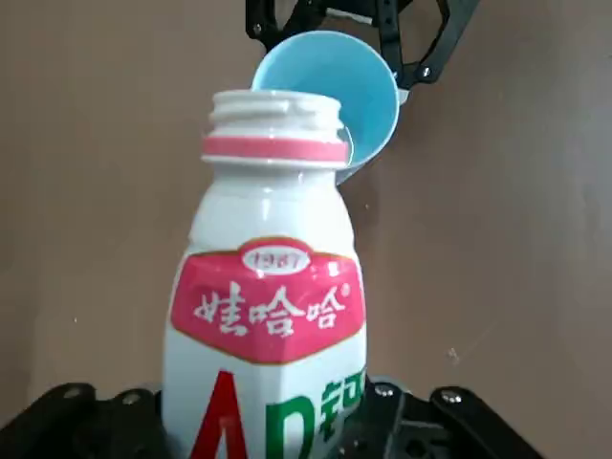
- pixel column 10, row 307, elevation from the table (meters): 0.000
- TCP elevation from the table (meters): 0.100
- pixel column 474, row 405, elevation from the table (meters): 0.161
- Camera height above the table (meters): 0.262
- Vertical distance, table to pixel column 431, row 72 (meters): 0.051
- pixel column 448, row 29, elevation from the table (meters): 0.062
